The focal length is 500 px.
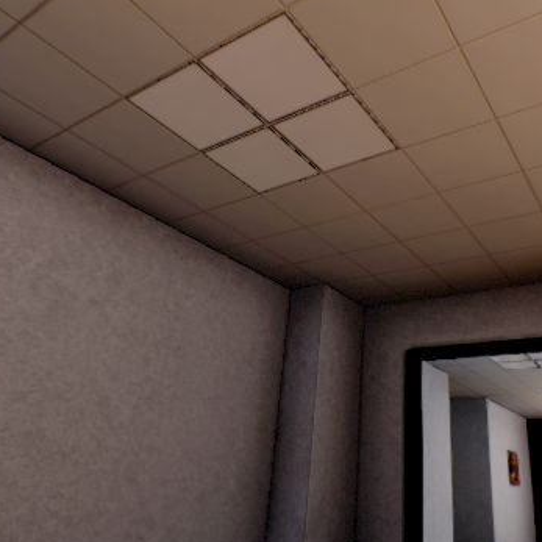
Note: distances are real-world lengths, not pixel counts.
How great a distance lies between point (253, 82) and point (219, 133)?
1.50ft

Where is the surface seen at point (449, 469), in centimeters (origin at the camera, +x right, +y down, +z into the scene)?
(262, 288, 703)

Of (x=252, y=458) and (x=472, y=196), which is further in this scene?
(x=252, y=458)

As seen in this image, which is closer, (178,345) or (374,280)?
(178,345)

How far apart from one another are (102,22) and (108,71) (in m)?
0.28

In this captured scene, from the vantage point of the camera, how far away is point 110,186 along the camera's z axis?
133 inches

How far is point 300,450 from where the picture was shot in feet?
13.5

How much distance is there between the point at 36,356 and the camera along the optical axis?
9.69 feet

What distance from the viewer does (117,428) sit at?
325cm

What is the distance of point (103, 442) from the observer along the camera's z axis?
10.4 feet

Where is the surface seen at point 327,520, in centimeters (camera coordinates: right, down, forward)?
(48, 201, 403)

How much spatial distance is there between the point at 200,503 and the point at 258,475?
613mm

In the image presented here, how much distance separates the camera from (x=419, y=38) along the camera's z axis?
6.31 ft

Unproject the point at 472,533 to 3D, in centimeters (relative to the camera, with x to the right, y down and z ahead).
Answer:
(364, 470, 864)

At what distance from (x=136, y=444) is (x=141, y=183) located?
165 cm

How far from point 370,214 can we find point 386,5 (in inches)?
63.2

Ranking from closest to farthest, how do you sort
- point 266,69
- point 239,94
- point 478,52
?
point 478,52, point 266,69, point 239,94

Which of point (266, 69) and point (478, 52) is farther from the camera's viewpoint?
point (266, 69)

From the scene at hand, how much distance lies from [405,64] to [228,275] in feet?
8.20

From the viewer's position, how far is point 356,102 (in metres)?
2.31

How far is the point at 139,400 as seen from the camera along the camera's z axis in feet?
11.1

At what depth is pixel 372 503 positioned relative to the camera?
428 centimetres

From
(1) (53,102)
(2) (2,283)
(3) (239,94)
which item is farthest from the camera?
(2) (2,283)
